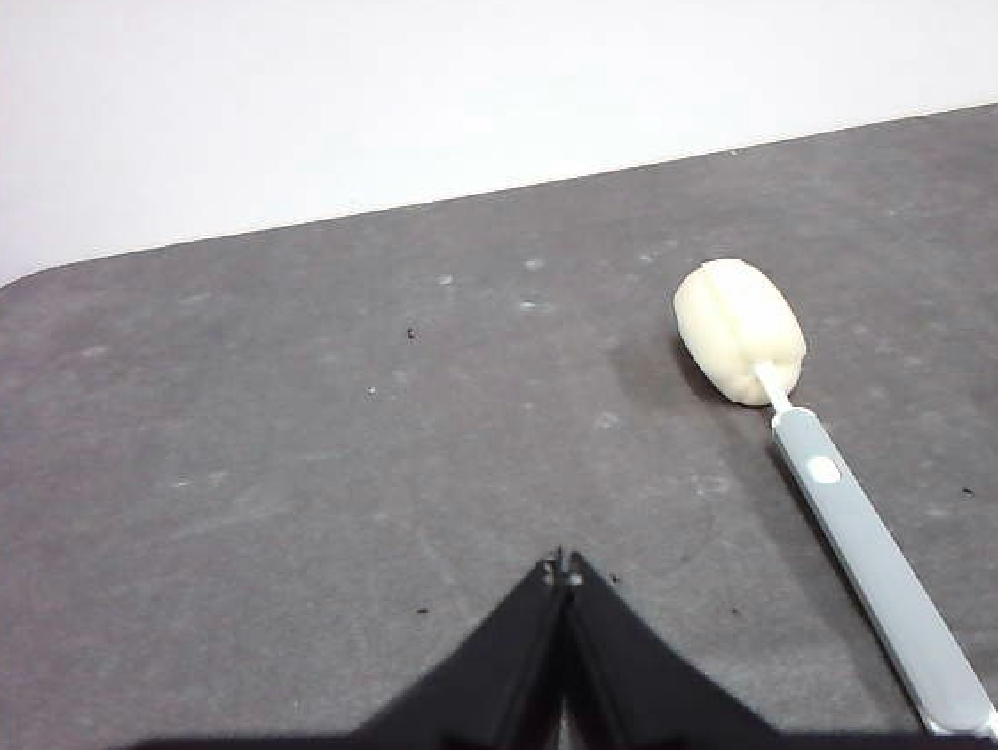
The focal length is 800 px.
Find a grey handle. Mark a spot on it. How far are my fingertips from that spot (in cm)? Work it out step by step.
Where the fingertips would meet: pixel (561, 580), depth ≈ 13.3 cm
Grey handle: pixel (942, 681), depth ≈ 23.4 cm
Ahead = object depth - fingertip depth = 23.4 - 13.3 = 10.1 cm
Right of the fingertips ≈ 11.0 cm
Down from the fingertips ≈ 5.0 cm
Total distance = √(ahead² + right² + down²) = √(10.1² + 11.0² + 5.0²) = 15.7 cm
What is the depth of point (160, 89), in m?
0.64
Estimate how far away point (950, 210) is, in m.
0.58
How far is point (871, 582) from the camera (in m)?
0.27
